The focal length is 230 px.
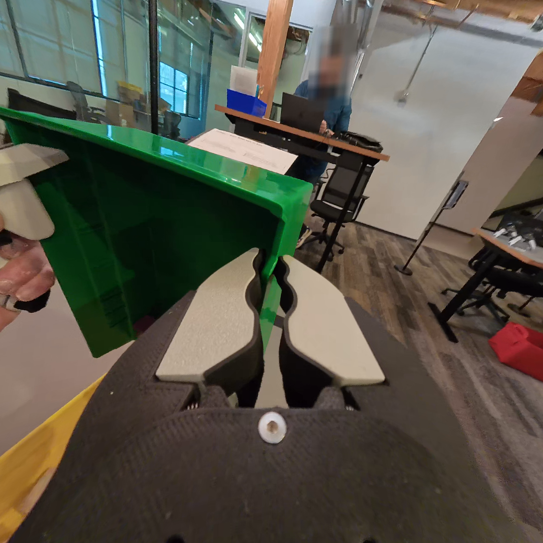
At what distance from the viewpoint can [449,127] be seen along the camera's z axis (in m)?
3.57

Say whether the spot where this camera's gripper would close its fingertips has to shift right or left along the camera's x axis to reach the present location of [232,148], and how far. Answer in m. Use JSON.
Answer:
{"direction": "left", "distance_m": 0.111}

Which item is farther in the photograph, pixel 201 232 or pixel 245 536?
pixel 201 232

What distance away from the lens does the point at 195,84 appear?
5.00 m

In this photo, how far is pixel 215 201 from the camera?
0.21 meters

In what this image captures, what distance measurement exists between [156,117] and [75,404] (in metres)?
2.00

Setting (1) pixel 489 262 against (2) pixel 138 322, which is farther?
(1) pixel 489 262

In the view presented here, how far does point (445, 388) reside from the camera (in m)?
1.53

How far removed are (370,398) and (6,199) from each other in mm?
246

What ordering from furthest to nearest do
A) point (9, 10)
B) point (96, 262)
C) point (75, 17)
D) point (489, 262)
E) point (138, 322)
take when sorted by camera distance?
point (75, 17) → point (9, 10) → point (489, 262) → point (138, 322) → point (96, 262)

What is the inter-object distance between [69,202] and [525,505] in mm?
1964

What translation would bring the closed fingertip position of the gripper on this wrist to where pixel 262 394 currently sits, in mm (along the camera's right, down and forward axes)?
(-19, 262, 325)

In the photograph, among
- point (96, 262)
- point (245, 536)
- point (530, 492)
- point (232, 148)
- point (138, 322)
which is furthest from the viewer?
point (530, 492)

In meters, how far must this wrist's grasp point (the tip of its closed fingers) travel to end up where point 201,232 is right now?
0.12

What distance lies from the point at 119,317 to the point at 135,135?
20.2 cm

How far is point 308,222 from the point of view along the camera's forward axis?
3872 millimetres

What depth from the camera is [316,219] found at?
420.3cm

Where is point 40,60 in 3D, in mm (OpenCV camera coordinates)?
(-4151, -3785, 4095)

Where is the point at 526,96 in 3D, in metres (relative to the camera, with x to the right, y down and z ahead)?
(5.069, -3.472, 4.530)

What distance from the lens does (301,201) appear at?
0.433ft

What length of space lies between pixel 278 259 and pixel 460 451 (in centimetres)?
9.0

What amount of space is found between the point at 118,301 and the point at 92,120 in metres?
6.71

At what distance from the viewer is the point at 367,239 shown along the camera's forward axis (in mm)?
3946

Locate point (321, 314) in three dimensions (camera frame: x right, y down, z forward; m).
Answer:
(0.019, 0.016, 0.084)

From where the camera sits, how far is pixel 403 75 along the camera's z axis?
344.0 centimetres

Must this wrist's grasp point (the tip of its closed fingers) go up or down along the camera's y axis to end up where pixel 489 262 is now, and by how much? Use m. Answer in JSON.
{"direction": "up", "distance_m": 0.068}

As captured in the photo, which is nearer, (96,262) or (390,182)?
(96,262)
